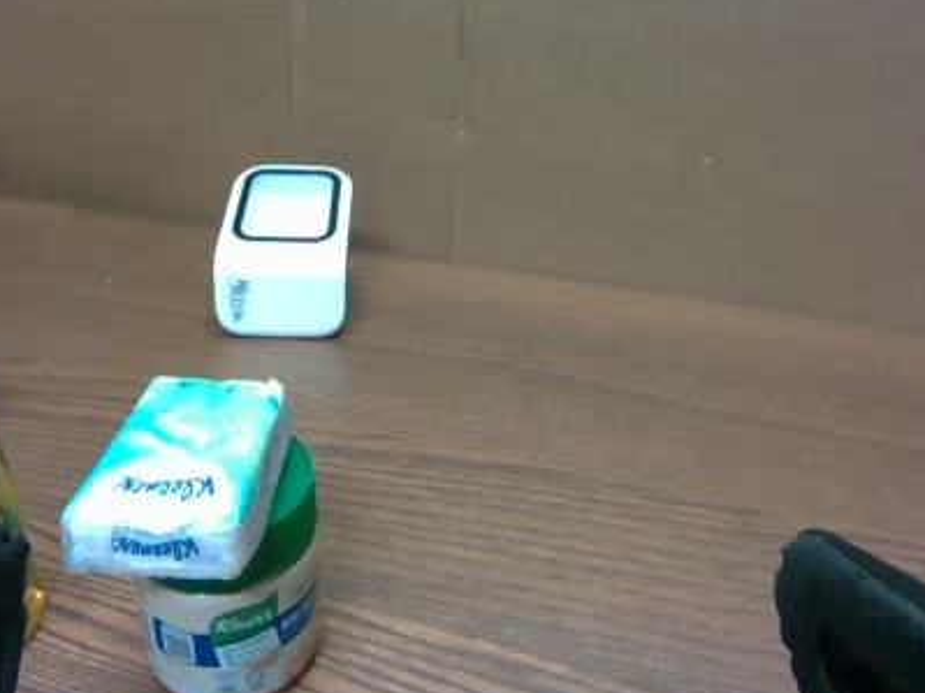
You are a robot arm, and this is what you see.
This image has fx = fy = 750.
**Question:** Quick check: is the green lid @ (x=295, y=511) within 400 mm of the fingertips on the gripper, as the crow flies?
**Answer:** Yep

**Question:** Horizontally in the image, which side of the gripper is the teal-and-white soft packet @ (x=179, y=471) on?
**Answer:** left

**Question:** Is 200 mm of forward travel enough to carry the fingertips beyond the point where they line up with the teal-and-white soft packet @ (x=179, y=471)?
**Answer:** Yep

